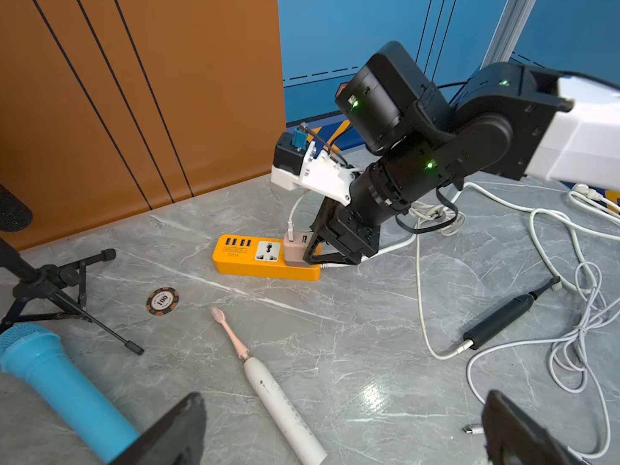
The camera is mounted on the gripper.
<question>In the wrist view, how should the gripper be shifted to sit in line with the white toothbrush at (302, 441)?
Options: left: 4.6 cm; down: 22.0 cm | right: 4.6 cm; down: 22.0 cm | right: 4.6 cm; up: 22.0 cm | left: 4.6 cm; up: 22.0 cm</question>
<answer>left: 4.6 cm; down: 22.0 cm</answer>
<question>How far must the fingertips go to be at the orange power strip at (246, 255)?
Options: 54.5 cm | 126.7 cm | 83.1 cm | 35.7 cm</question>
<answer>35.7 cm</answer>
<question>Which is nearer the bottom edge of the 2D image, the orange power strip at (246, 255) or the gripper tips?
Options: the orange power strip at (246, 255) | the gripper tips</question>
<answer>the gripper tips</answer>
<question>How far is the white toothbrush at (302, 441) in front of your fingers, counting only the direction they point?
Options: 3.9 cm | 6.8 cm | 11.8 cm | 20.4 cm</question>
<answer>11.8 cm</answer>
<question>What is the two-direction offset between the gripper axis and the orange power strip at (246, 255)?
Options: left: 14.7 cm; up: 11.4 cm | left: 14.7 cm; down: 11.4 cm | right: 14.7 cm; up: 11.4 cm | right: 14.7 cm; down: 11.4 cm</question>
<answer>left: 14.7 cm; down: 11.4 cm</answer>
